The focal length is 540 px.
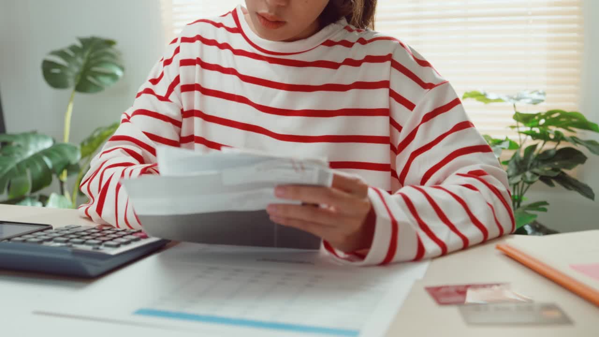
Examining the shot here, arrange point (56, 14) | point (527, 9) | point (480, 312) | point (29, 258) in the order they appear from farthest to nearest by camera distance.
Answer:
point (56, 14) > point (527, 9) > point (29, 258) > point (480, 312)

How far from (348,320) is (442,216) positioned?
28 centimetres

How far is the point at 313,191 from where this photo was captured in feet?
1.74

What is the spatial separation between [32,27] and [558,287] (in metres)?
2.91

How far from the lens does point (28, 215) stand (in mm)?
908

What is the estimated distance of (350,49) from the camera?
106 centimetres

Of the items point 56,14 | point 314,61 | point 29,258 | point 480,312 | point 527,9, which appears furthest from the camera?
point 56,14

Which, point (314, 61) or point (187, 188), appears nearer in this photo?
point (187, 188)

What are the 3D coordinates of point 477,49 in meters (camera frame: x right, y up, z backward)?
(0.77, 0.52, -2.34)

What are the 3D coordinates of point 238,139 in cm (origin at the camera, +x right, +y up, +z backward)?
(-12, 6, -105)

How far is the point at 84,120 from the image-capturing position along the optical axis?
2.82 meters

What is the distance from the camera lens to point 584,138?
2.27 metres

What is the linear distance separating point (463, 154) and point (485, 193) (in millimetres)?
118

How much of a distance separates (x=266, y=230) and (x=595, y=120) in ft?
6.67

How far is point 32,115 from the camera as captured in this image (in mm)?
2844

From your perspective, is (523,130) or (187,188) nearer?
(187,188)

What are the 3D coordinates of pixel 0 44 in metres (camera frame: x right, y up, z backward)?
(-1.56, 0.65, -2.81)

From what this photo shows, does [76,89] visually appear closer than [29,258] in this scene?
No

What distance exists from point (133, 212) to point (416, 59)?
580mm

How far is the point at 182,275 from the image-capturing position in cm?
58

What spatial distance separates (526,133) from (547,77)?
33cm

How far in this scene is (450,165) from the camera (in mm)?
843

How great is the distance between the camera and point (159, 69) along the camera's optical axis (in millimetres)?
1117
